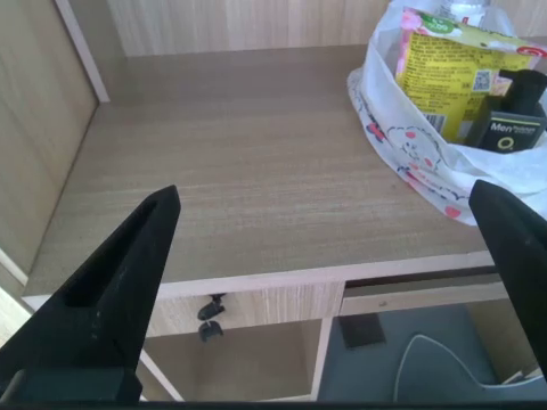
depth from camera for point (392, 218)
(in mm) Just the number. 418
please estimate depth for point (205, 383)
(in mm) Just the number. 839
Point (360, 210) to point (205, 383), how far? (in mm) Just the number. 625
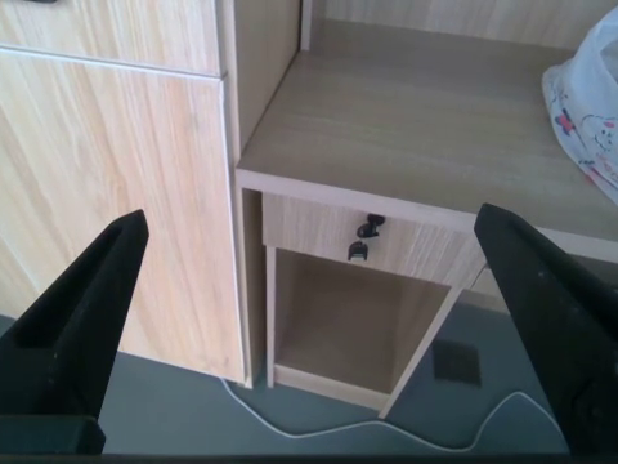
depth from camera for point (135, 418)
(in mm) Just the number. 946
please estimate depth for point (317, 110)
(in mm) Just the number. 600
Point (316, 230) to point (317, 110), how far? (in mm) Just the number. 172
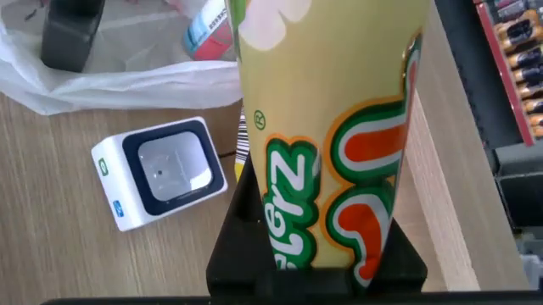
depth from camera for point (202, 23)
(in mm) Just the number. 354
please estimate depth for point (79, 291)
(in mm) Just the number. 270
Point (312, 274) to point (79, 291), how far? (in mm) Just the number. 307
